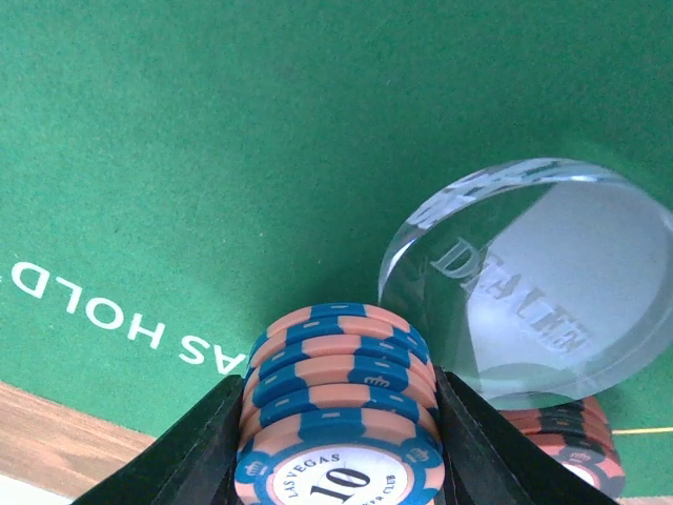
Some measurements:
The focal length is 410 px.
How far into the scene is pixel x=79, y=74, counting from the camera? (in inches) ~2.8 inches.
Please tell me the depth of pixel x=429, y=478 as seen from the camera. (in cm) ~7.7 centimeters.
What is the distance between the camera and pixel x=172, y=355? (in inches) ~4.4 inches.
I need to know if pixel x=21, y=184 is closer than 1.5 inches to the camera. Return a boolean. False
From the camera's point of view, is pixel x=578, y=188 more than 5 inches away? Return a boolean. False
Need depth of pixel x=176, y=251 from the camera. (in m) ~0.091 meters.
